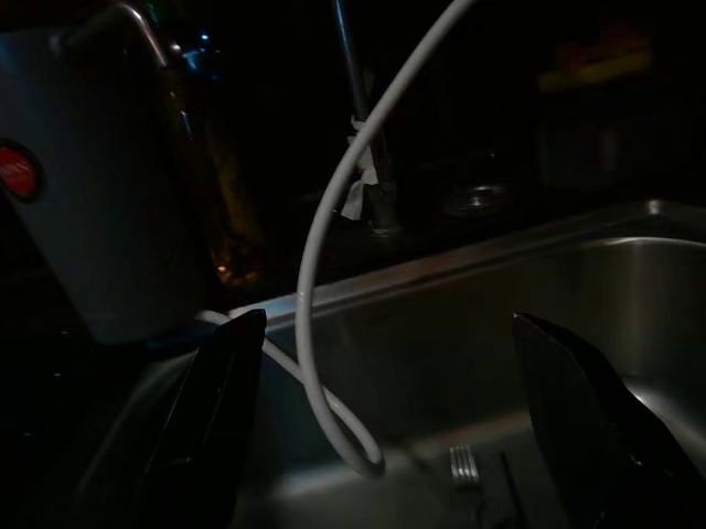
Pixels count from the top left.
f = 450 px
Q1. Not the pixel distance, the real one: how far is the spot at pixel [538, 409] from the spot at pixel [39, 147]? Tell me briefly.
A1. The distance is about 36.2 cm.

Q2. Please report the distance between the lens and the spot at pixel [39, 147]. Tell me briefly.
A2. About 31.6 cm from the camera.

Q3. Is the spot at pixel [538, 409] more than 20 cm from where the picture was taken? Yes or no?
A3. No.

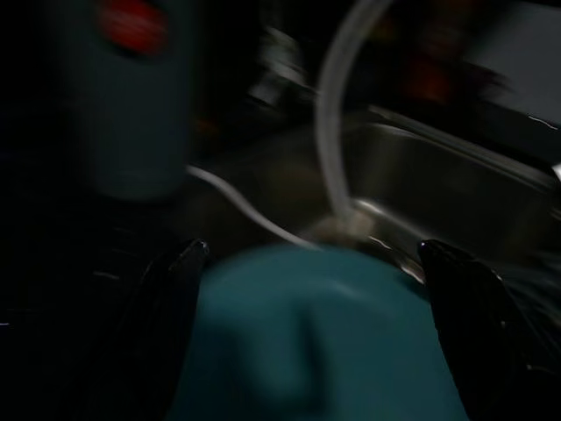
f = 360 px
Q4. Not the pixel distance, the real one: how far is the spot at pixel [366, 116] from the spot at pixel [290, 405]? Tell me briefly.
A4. The distance is about 57.2 cm.

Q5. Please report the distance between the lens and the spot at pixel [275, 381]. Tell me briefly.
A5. About 20.5 cm from the camera.

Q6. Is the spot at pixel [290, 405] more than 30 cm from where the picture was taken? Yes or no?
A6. No.

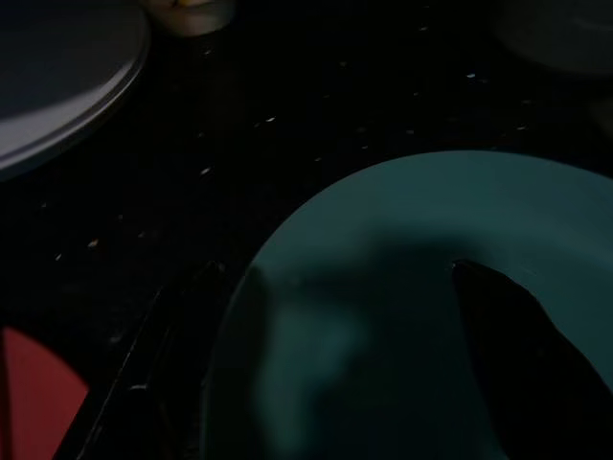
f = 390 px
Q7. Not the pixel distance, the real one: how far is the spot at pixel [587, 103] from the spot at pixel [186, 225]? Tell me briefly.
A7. The distance is about 25.6 cm.

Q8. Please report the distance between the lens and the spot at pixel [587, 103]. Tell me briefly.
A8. About 24.5 cm from the camera.

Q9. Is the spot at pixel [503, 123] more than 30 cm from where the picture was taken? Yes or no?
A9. No.

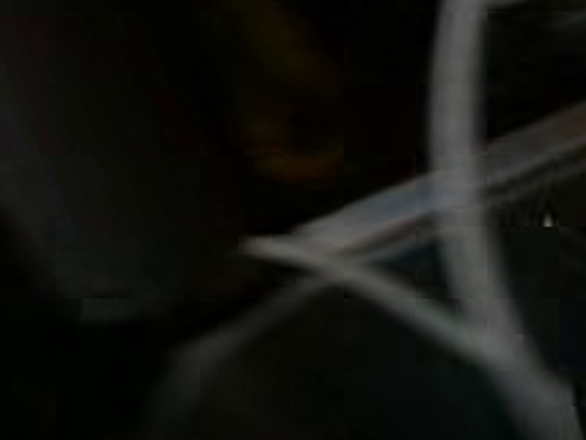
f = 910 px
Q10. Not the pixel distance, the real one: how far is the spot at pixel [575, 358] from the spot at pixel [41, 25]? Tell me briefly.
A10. The distance is about 31.9 cm.

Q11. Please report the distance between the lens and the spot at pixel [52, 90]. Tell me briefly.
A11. About 38.5 cm from the camera.

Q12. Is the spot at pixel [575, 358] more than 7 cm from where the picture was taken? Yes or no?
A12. Yes.

